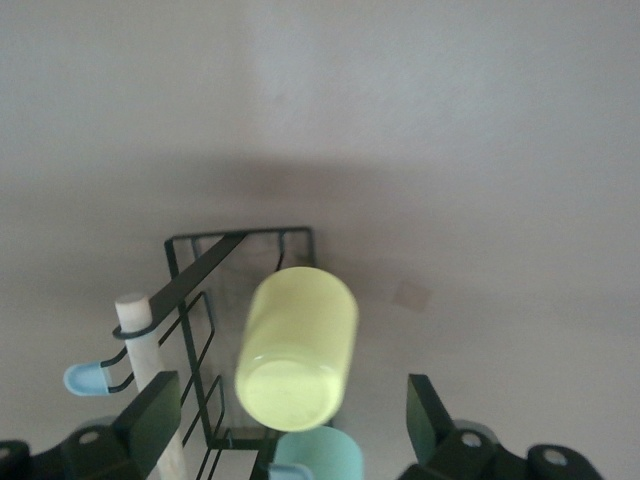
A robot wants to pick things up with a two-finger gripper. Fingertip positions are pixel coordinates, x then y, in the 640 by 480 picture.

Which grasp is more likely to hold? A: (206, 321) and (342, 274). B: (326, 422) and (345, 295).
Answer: B

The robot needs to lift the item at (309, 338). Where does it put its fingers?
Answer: [[229, 328], [364, 365]]

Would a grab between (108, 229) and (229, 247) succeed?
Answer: No

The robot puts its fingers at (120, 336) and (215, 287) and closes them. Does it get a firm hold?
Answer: Yes

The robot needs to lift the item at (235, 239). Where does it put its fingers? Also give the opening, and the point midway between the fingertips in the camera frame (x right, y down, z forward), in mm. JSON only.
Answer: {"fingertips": [[108, 296], [217, 319]], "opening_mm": 61, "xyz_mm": [-86, 35, 206]}

